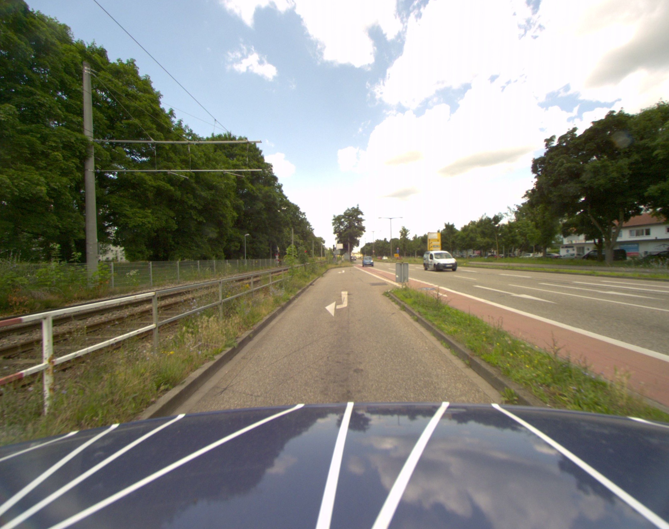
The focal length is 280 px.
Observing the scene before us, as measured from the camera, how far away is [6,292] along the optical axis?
872 centimetres

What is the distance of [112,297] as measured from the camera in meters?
12.8

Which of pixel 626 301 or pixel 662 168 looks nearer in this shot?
pixel 626 301

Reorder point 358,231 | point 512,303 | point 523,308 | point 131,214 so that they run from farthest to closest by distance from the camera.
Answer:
point 358,231 > point 131,214 > point 512,303 > point 523,308

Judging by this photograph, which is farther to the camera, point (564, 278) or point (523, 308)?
point (564, 278)

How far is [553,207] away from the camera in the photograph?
26.4 metres

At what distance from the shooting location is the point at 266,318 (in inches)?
288

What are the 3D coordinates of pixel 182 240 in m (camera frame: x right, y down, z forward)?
(-14.22, -2.24, 27.56)

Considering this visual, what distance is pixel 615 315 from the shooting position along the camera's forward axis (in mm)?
6403

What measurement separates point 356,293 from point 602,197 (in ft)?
102

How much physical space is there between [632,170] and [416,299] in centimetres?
2901

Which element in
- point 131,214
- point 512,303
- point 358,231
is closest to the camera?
point 512,303

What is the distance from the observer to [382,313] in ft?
26.0

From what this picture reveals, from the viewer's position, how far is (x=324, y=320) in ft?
24.8

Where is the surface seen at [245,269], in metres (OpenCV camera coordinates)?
(-9.33, 0.53, 30.36)

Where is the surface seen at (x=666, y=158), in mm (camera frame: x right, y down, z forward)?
(24772, -7886, 19368)

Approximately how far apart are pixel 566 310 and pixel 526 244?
80.0 metres

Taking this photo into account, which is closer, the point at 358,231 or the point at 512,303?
the point at 512,303

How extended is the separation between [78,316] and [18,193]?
21.5 feet

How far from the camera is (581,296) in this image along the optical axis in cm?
903

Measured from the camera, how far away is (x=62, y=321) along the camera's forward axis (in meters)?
8.62

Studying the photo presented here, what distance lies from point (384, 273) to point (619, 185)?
20814 mm

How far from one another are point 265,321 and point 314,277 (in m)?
12.6
